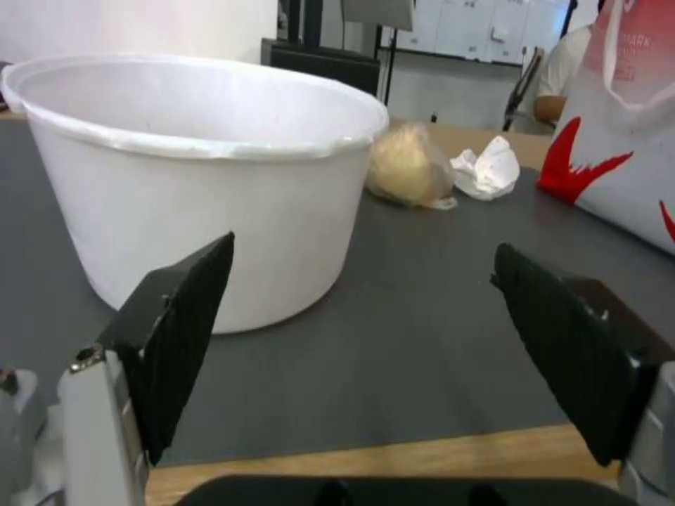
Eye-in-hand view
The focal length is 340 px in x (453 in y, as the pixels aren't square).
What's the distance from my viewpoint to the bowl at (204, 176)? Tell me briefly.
Maybe 14.0 cm.
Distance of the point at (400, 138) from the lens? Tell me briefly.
Roughly 36.3 cm.
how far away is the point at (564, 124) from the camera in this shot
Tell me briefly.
It's about 45.2 cm away.
